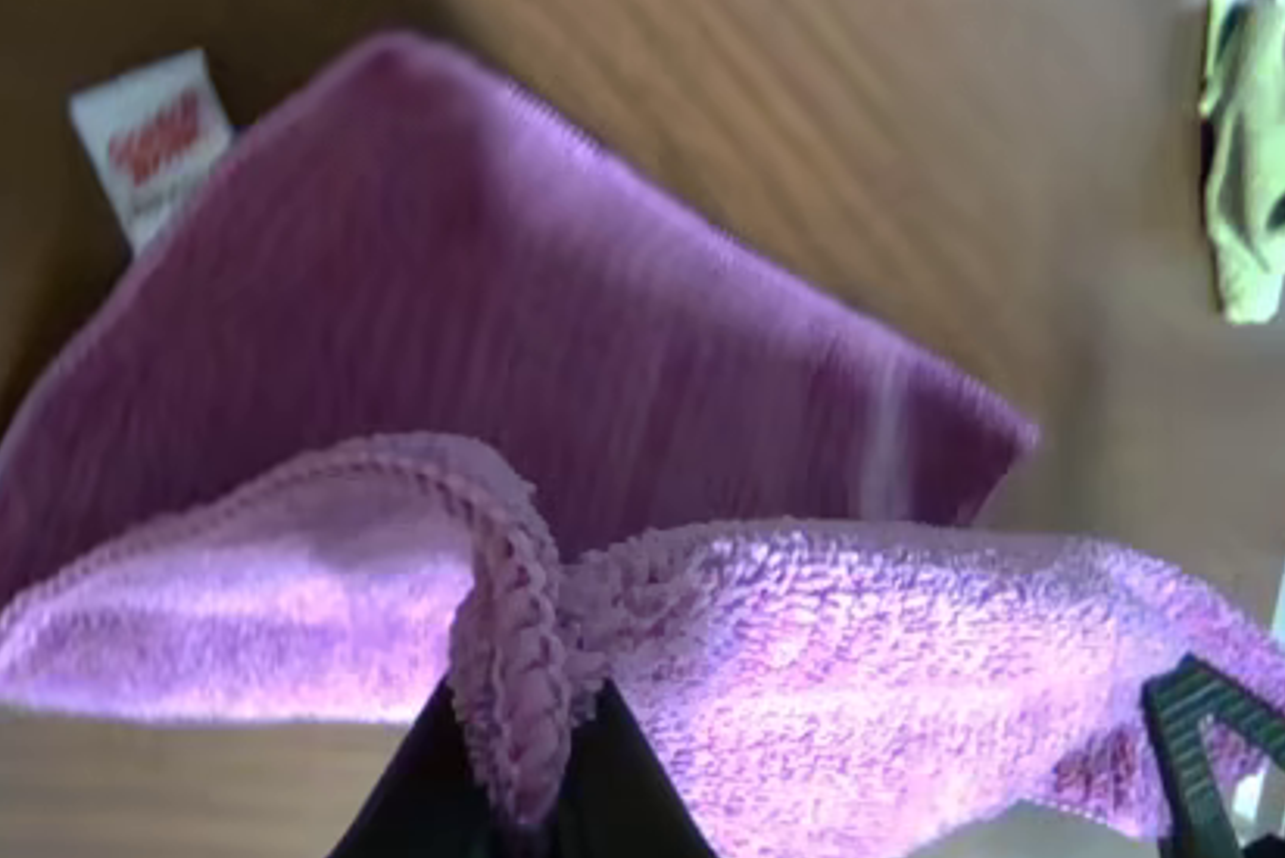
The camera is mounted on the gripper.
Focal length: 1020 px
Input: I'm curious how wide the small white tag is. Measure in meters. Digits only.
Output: 0.021
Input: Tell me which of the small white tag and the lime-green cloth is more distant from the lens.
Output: lime-green cloth
